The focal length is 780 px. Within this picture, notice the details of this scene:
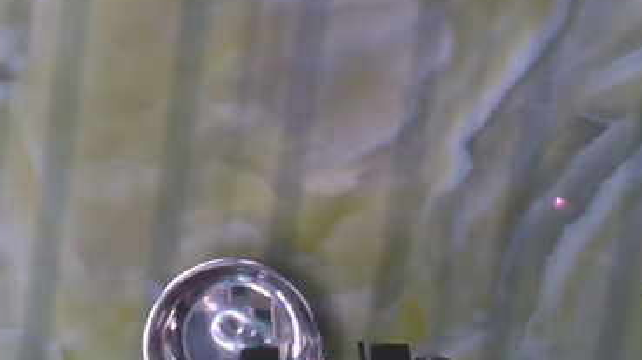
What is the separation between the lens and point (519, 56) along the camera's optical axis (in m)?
0.265

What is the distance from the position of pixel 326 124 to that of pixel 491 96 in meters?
0.058

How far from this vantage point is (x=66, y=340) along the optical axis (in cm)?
28.3

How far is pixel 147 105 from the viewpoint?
270mm

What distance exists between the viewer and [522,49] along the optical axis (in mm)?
265

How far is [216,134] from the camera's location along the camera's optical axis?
0.271 metres

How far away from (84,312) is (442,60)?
15.3 centimetres

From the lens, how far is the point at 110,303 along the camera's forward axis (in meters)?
0.281

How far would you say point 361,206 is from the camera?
274 millimetres

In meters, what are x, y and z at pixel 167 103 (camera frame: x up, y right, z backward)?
(0.026, -0.053, -0.270)

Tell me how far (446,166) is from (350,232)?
0.133 ft

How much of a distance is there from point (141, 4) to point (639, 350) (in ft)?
0.693

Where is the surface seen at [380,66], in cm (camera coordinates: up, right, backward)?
(3.9, 2.0, -26.7)

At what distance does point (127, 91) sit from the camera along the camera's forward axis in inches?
10.62

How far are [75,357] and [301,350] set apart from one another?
8.0 centimetres

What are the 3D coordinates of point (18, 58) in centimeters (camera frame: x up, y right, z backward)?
(4.1, -10.3, -26.9)

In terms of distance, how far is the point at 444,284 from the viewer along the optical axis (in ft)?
0.911

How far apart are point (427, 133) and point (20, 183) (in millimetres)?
142
